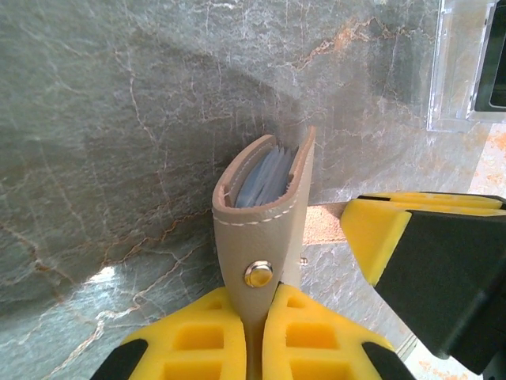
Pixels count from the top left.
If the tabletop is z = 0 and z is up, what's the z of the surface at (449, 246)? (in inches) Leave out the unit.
2.7
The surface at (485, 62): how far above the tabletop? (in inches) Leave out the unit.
1.1
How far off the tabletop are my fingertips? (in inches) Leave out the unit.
1.3
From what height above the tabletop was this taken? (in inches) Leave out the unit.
3.3
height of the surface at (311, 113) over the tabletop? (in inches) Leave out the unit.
0.0
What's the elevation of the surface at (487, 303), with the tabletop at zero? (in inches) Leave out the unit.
3.3
